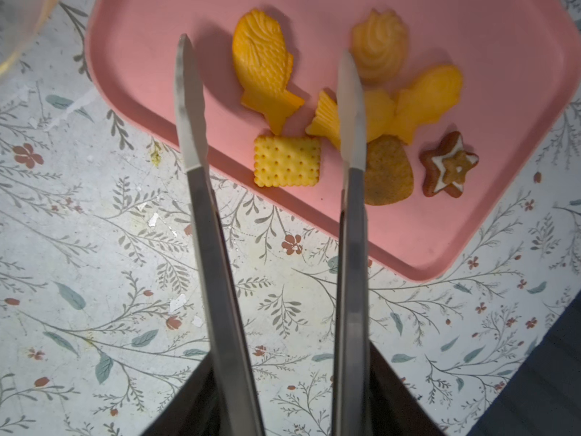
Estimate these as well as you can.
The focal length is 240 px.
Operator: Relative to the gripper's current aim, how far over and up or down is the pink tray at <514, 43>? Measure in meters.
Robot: 0.166 metres to the right and 0.114 metres up should do it.
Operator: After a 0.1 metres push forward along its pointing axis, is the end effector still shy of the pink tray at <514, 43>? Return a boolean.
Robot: True
